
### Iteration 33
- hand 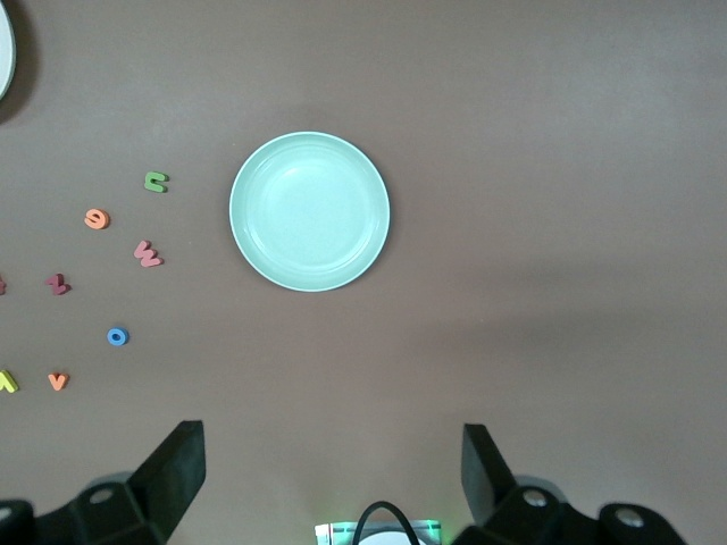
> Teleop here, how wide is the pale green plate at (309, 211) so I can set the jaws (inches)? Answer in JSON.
{"estimate_in": 7.9}

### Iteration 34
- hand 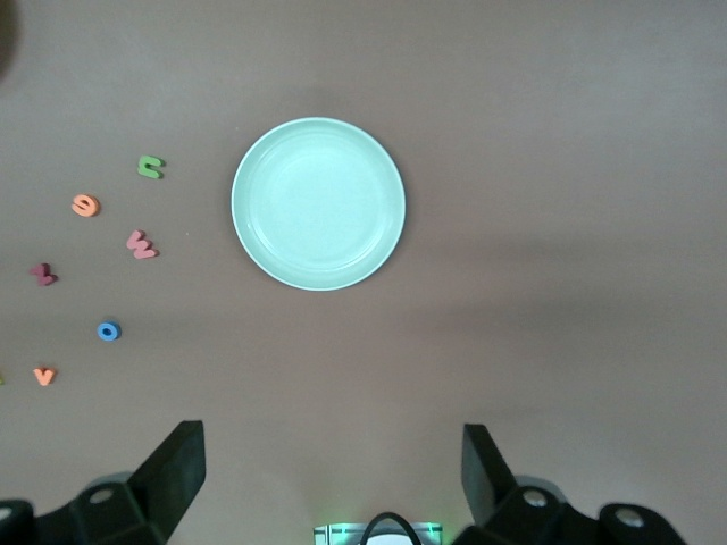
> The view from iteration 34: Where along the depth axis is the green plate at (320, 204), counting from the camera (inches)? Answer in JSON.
{"estimate_in": 20.6}
